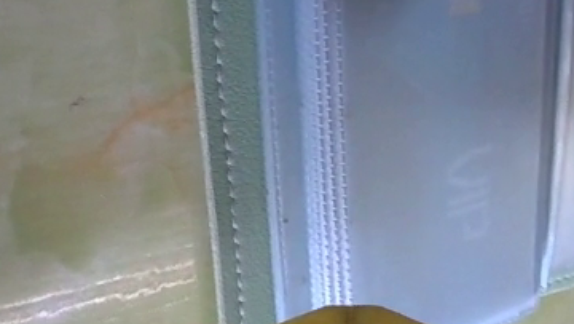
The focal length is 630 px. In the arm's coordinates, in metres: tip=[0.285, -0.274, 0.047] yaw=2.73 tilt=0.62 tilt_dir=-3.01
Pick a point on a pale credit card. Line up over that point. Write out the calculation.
Pale credit card: at (447, 107)
Where the gripper would land: (287, 247)
Offset right in the picture ~ 0.035 m
Offset up in the picture ~ 0.023 m
Picture right, in the arm's axes = (cos(yaw), sin(yaw)) = (cos(2.73), sin(2.73)) = (-0.916, 0.400)
Picture up, in the arm's axes = (-sin(yaw), cos(yaw)) = (-0.400, -0.916)
Move = offset right * picture right + offset up * picture up = 0.035 * (-0.916, 0.400) + 0.023 * (-0.400, -0.916) = (-0.041, -0.007) m
Target = tip + move = (0.285, -0.274) + (-0.041, -0.007) = (0.244, -0.281) m
Distance to move = sqrt((-0.041)**2 + (-0.007)**2) = 0.042 m
Lined up to begin with (within 0.02 m)? 0.042 >= 0.02, so no
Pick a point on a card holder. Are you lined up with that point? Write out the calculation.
Card holder: at (224, 123)
Where the gripper would land: (287, 247)
Offset right in the picture ~ -0.010 m
Offset up in the picture ~ 0.024 m
Picture right, in the arm's axes = (cos(yaw), sin(yaw)) = (cos(2.73), sin(2.73)) = (-0.916, 0.400)
Picture up, in the arm's axes = (-sin(yaw), cos(yaw)) = (-0.400, -0.916)
Move = offset right * picture right + offset up * picture up = -0.010 * (-0.916, 0.400) + 0.024 * (-0.400, -0.916) = (0.000, -0.026) m
Target = tip + move = (0.285, -0.274) + (0.000, -0.026) = (0.285, -0.300) m
Distance to move = sqrt(0.000**2 + (-0.026)**2) = 0.026 m
Lined up (within 0.02 m)? 0.026 >= 0.02, so no
